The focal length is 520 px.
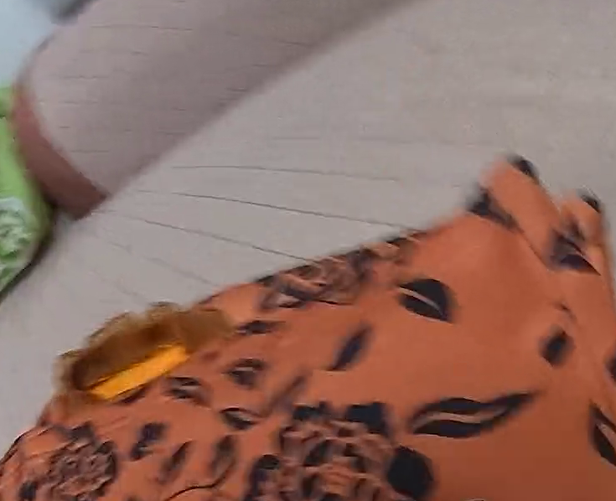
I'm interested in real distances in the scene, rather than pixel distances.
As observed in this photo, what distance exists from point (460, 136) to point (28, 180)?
1.913ft

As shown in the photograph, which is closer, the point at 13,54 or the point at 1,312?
the point at 1,312

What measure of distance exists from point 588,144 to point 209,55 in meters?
0.436

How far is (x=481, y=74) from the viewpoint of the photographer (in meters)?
0.327

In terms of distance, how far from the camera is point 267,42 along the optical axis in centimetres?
54.3

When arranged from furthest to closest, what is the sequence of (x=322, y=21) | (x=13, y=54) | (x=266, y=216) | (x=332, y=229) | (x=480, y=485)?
(x=13, y=54)
(x=322, y=21)
(x=266, y=216)
(x=332, y=229)
(x=480, y=485)

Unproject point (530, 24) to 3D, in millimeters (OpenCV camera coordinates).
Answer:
(165, -178, 340)

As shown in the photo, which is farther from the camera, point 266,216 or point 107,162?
point 107,162

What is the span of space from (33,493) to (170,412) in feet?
0.405

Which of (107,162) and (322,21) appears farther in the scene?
(107,162)

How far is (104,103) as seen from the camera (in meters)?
0.587

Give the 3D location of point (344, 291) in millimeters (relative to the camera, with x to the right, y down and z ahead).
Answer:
(17, 19, 242)

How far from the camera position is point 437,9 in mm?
449

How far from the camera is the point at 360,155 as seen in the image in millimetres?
341

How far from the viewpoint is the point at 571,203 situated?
19.9 cm

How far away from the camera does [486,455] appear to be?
5.70 inches

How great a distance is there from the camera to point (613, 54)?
0.877 feet

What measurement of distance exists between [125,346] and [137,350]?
1.0cm

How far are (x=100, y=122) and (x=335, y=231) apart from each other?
430 millimetres

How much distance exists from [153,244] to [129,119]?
23.4 cm

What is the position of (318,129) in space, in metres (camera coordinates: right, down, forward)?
(0.009, -0.097, 0.403)

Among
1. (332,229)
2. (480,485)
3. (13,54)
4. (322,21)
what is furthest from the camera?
(13,54)

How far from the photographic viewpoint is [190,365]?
0.849 feet
